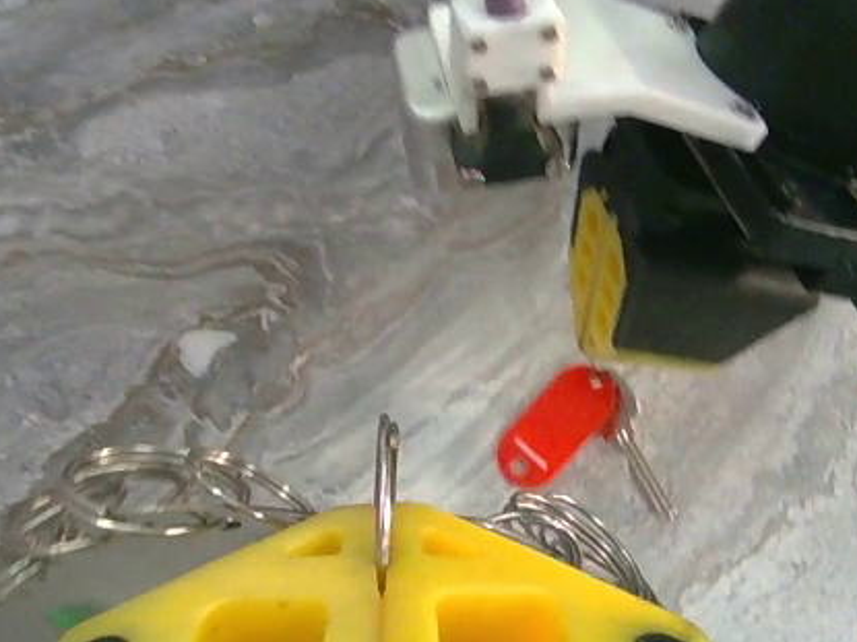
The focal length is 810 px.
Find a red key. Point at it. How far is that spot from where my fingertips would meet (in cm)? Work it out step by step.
Where the fingertips would meet: at (376, 553), depth ≈ 9.3 cm
Red key: at (577, 403), depth ≈ 27.8 cm
Ahead = object depth − fingertip depth = 27.8 − 9.3 = 18.5 cm
Right of the fingertips ≈ 7.2 cm
Down from the fingertips ≈ 1.8 cm
Distance = √(ahead² + right² + down²) = √(18.5² + 7.2² + 1.8²) = 19.9 cm
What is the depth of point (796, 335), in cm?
30.5
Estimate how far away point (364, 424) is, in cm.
28.8
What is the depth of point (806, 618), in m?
0.25
